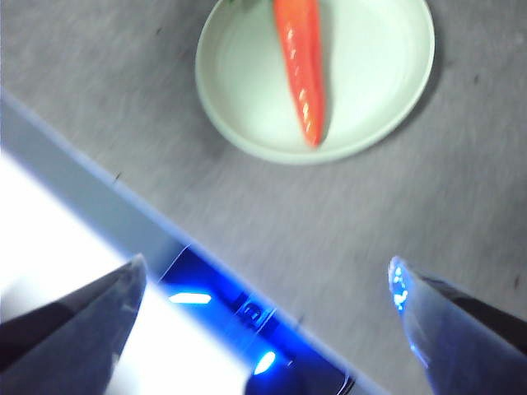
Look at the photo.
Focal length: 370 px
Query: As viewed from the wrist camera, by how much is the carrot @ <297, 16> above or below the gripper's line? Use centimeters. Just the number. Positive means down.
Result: -9.9
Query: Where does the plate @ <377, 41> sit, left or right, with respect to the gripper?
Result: right
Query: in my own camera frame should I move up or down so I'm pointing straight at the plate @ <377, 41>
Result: up
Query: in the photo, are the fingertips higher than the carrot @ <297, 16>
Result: no
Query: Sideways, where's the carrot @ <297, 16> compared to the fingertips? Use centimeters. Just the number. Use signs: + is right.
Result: 2.3
